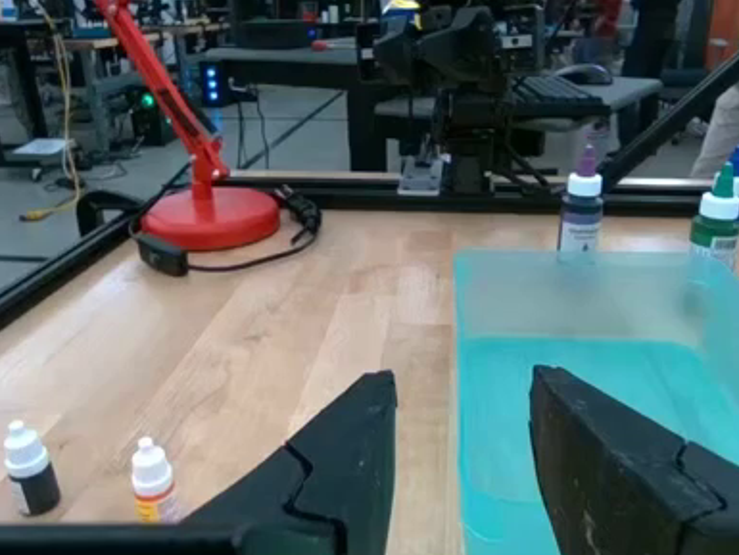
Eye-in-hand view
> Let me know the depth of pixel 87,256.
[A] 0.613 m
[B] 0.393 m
[A] 0.613 m
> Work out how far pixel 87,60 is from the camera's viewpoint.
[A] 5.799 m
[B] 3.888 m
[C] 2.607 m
[B] 3.888 m
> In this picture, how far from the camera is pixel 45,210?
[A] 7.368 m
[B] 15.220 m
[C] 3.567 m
[C] 3.567 m
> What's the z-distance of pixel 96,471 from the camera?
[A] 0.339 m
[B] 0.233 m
[A] 0.339 m
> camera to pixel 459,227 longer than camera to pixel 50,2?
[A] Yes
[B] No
[B] No
